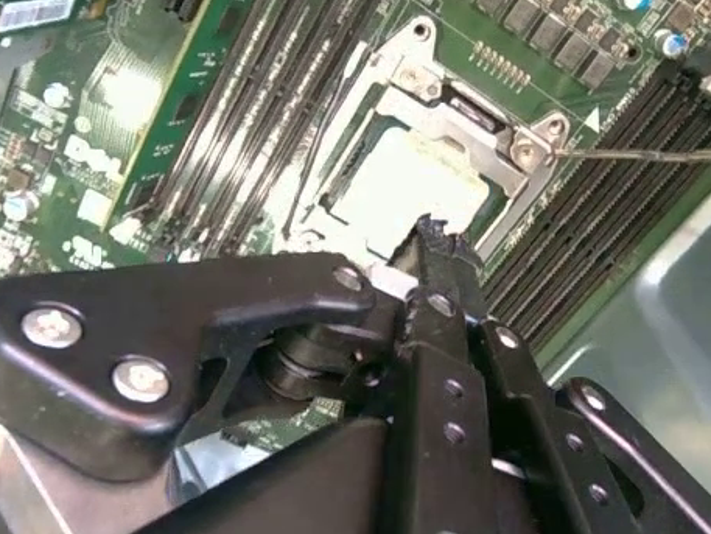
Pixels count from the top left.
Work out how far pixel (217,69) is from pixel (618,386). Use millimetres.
Approximately 174 mm
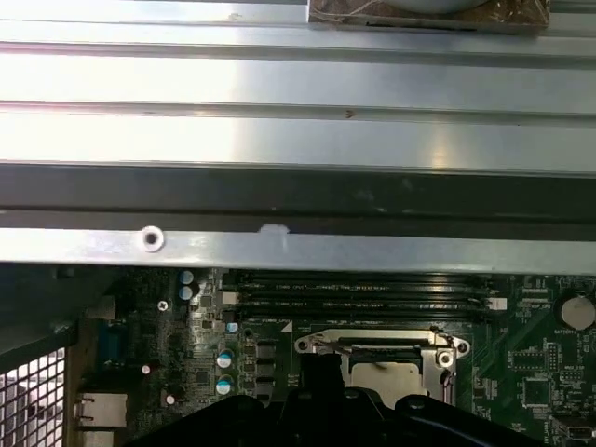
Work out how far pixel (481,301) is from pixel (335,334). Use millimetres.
Approximately 85 mm
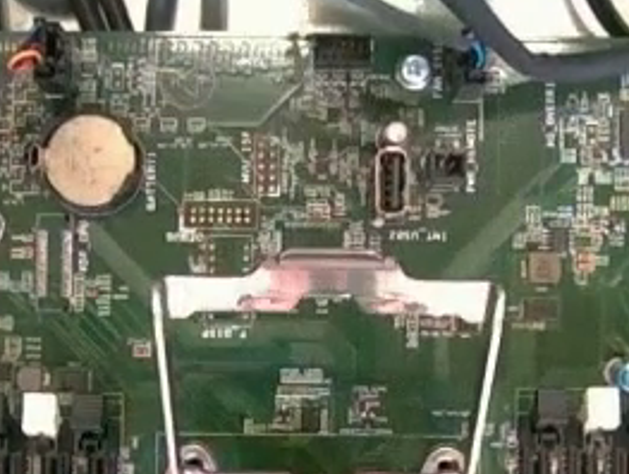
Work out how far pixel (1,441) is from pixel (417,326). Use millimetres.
Approximately 92 mm
